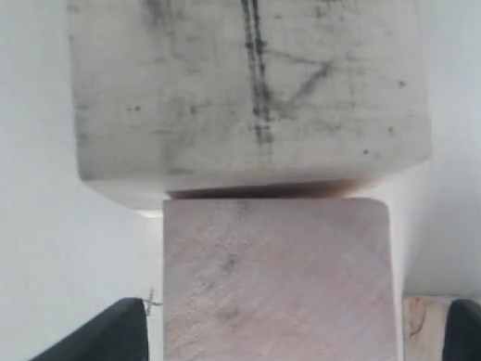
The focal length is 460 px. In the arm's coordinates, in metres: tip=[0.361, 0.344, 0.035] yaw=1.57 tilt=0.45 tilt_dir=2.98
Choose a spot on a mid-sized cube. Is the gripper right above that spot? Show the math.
Mid-sized cube: pixel (277, 319)
Spot straight below the gripper: (293, 326)
Error right in the image ≈ -0.005 m
Error up in the image ≈ 0.004 m
Image right, in the arm's axes = (cos(yaw), sin(yaw)) = (cos(1.57), sin(1.57)) = (0.001, 1.000)
Image up, in the arm's axes = (-sin(yaw), cos(yaw)) = (-1.000, 0.001)
Move = error right * image right + error up * image up = -0.005 * (0.001, 1.000) + 0.004 * (-1.000, 0.001) = (-0.004, -0.005) m
New position = tip + move = (0.361, 0.344) + (-0.004, -0.005) = (0.357, 0.339) m
Length of the move = sqrt((-0.004)^2 + (-0.005)^2) = 0.006 m
Lined up (within 0.02 m)? 0.006 < 0.02, so yes
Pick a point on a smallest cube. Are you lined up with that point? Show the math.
Smallest cube: pixel (422, 357)
Spot straight below the gripper: (293, 326)
Error right in the image ≈ 0.050 m
Error up in the image ≈ -0.018 m
Image right, in the arm's axes = (cos(yaw), sin(yaw)) = (cos(1.57), sin(1.57)) = (0.001, 1.000)
Image up, in the arm's axes = (-sin(yaw), cos(yaw)) = (-1.000, 0.001)
Move = error right * image right + error up * image up = 0.050 * (0.001, 1.000) + (-0.018) * (-1.000, 0.001) = (0.018, 0.050) m
New position = tip + move = (0.361, 0.344) + (0.018, 0.050) = (0.379, 0.394) m
Length of the move = sqrt(0.018^2 + 0.050^2) = 0.053 m
Lined up (within 0.02 m)? 0.053 >= 0.02, so no
